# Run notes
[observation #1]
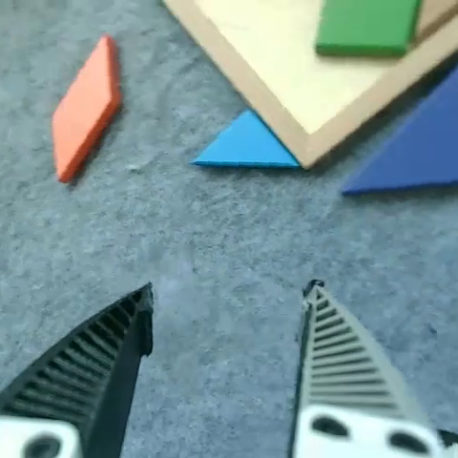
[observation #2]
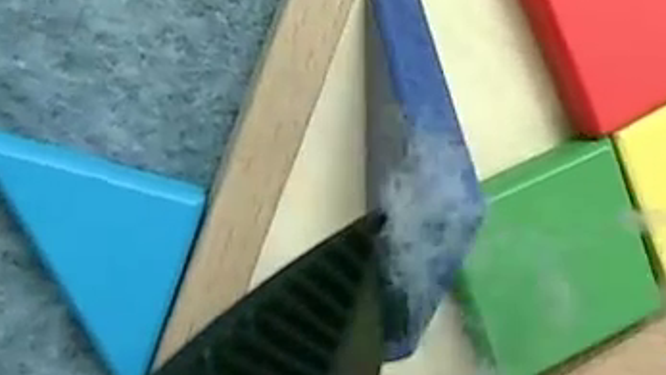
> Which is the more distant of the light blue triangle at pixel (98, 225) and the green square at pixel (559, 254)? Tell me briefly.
The green square lies farther out.
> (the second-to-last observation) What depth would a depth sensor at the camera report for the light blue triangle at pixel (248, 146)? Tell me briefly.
192 millimeters.
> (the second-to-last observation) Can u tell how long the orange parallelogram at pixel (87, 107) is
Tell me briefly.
62 millimeters or so.
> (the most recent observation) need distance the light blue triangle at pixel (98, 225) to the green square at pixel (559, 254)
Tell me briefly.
Looks like 77 millimeters.
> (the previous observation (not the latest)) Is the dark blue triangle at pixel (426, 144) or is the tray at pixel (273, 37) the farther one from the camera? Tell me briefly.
I think the tray.
